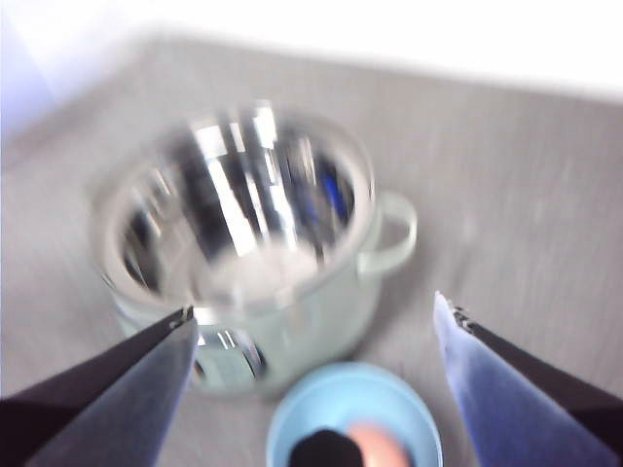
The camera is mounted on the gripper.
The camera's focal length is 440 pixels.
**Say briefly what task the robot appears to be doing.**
Possibly moving an item between the bowl and the pot

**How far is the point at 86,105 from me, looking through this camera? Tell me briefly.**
Approximately 78.3 cm.

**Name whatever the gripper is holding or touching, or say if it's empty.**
Nothing clearly; the jaws are open

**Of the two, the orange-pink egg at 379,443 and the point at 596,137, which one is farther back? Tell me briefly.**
the point at 596,137

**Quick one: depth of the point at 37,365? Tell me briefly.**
The depth is 43.7 cm.

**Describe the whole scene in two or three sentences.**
A pale green pot with a shiny metal interior and a side handle stands on a grey surface. In front of it is a light blue bowl or cup containing a rounded orange-pink item, with a dark shape overlapping it. Two gripper jaws reach in from the lower left and right, and the image is blurry with a bright white area at the top.

